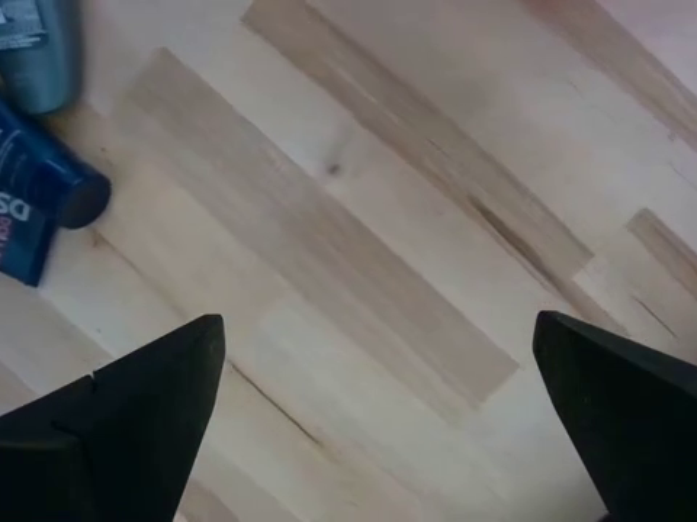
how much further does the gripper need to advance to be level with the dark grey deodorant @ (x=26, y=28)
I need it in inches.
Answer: 4.3 in.
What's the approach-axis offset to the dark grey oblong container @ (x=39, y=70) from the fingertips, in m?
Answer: 0.112 m.
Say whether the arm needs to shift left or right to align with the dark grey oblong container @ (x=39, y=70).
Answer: Left.
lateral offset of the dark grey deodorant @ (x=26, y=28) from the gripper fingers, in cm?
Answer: 13.7 cm left.
